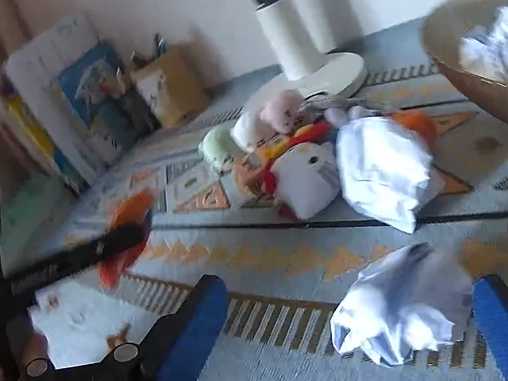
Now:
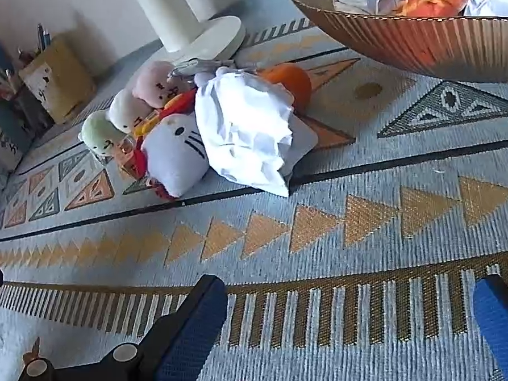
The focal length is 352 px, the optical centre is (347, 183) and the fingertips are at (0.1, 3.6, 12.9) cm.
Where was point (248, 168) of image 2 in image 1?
[382, 204]
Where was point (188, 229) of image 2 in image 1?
[312, 250]
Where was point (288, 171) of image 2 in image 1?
[417, 211]
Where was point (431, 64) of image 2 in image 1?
out of view
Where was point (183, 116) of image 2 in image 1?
[317, 146]
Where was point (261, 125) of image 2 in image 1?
[401, 168]
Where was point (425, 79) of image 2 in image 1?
out of view
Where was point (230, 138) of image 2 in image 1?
[369, 175]
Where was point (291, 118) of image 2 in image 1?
[429, 165]
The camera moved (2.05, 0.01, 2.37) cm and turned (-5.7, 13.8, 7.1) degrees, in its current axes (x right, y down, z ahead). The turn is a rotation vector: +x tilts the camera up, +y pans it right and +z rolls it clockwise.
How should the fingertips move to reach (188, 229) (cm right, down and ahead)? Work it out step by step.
In image 1: (312, 250)
Lens distortion: too large to triangulate
Estimated depth ≈ 18.5 cm
Right of the camera ≈ -9.1 cm
Down from the camera ≈ 2.6 cm
From the fingertips = (right, down, depth) − fingertips = (-9.1, 2.6, 18.5) − (0.1, 3.6, 12.9) = (-9.2, -1.0, 5.6) cm
Would closing now pinch that exact spot? no
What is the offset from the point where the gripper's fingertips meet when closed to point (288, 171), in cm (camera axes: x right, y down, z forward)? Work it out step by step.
In image 1: (417, 211)
Lens distortion: small
Corrected for the turn = (417, 211) rotated by (5.7, -13.8, -7.1) degrees = (332, 172)
Parallax in x = 332 − 288 = 44 px
Pixels from centre = 332 − 347 = -15 px
Depth = (focal length × move right − pixels from centre × move ahead) / parallax = (352 × 2.05 − (-15) × 2.37) / 44 = (721.6 − (-35.55)) / 44 = 757.15 / 44 = 17.2 cm
Right of the camera = (x − centre x) × depth / focal length = (288 − 347) × 17.2 / 352 = -2.9 cm
Down from the camera = (y − centre y) × depth / focal length = (171 − 183) × 17.2 / 352 = -0.6 cm
From the fingertips = (right, down, depth) − fingertips = (-2.9, -0.6, 17.2) − (0.1, 3.6, 12.9) = (-3.0, -4.2, 4.3) cm
Would closing now pinch that exact spot? no
